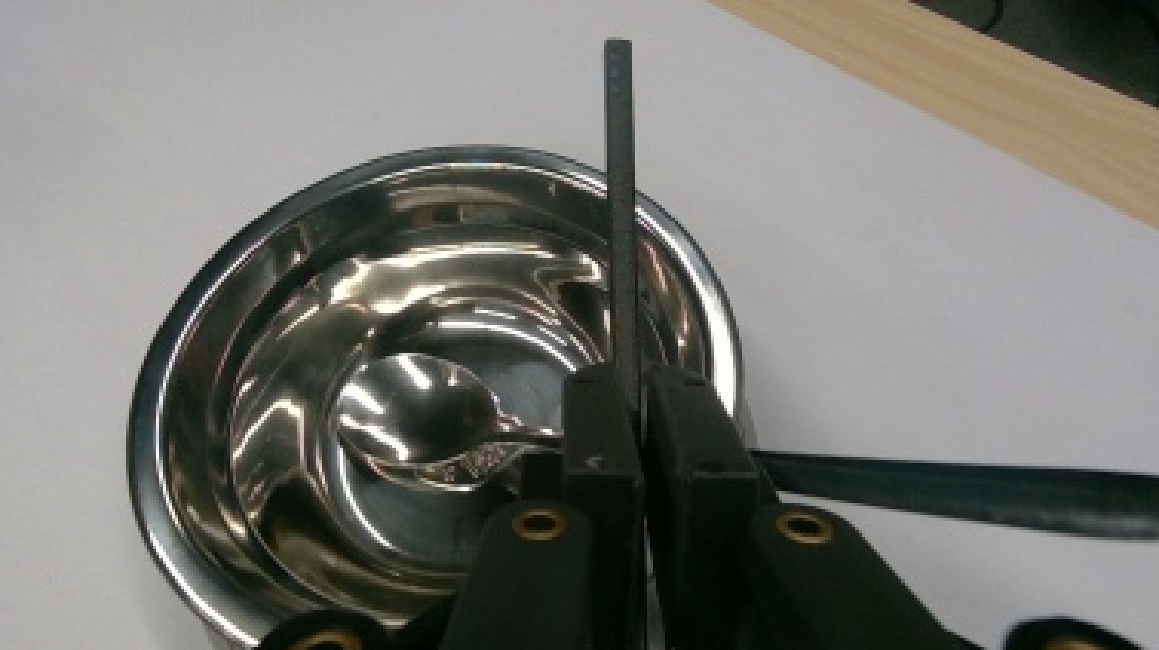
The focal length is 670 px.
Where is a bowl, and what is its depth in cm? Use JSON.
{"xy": [164, 461], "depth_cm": 14.4}
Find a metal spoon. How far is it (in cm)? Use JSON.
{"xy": [424, 418], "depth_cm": 19.1}
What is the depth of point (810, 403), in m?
0.200
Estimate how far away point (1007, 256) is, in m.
0.225
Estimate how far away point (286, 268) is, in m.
0.181
